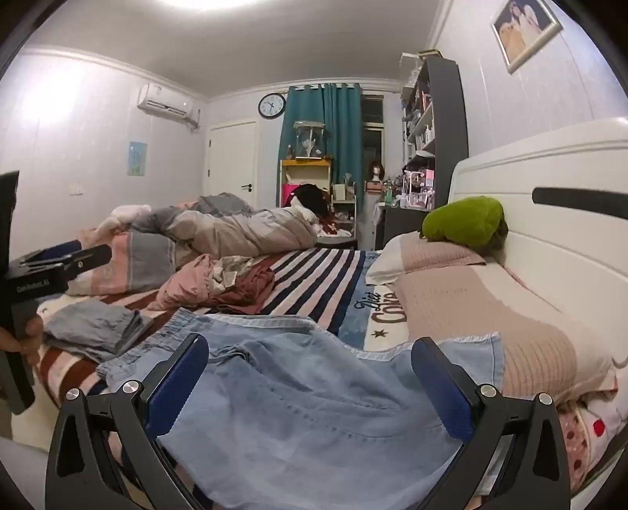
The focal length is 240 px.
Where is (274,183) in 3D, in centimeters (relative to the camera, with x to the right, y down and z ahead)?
(-56.1, -102.4, 329.7)

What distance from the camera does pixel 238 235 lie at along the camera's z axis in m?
1.07

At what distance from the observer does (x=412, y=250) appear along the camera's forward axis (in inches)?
34.95

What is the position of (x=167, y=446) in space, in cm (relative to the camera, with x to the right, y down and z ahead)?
(-17.4, 22.7, 17.9)

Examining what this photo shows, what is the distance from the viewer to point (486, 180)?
2.894 feet

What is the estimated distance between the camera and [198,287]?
0.66 metres

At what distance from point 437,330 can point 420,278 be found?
296 mm

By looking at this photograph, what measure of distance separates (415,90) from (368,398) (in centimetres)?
250.7

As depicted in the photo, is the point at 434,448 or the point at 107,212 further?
the point at 107,212

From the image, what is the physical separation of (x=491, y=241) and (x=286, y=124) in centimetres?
303.1

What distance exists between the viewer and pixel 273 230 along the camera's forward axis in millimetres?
1249

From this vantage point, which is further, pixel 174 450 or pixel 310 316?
pixel 310 316

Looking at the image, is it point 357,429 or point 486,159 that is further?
point 486,159

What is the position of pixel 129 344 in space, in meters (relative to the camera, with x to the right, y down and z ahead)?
(-0.414, 0.195, 0.397)

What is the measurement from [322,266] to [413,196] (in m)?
1.18

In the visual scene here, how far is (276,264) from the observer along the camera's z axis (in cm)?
113.6

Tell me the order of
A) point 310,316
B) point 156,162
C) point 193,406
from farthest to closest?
point 156,162 > point 310,316 > point 193,406

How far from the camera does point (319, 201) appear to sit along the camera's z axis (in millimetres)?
2280

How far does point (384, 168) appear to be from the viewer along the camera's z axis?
296.8cm

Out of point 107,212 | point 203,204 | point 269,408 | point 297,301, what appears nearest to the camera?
point 269,408

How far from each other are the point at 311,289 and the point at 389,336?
1.225 ft

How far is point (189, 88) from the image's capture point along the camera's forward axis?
262.3cm

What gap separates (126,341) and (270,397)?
1.218 ft
